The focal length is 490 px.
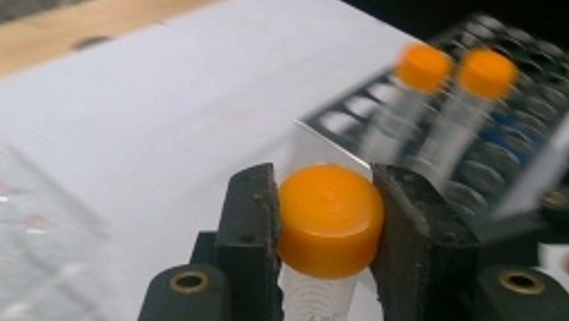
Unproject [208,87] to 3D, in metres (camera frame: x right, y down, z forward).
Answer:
(-0.060, -0.058, 0.393)

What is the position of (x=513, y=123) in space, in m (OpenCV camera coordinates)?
(0.132, -0.021, 0.287)

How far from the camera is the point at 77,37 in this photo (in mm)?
451

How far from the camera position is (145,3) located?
1.713 ft

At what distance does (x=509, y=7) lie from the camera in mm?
970

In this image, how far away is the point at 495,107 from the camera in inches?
11.68

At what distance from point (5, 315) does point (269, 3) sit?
43.2 centimetres

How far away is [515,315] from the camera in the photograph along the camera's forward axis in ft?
0.209

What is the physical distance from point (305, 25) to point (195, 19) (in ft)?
0.358

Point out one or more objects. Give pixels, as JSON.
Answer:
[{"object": "clear plastic tube", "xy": [330, 220]}]

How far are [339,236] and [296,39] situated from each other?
1.319 feet

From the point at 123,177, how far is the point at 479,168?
0.206 m

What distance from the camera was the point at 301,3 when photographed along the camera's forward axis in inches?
21.17

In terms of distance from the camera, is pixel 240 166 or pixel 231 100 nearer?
pixel 240 166

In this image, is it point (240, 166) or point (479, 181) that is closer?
point (479, 181)

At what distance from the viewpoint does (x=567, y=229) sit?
0.509ft

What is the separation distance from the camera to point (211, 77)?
0.403 metres

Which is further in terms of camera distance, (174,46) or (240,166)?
(174,46)
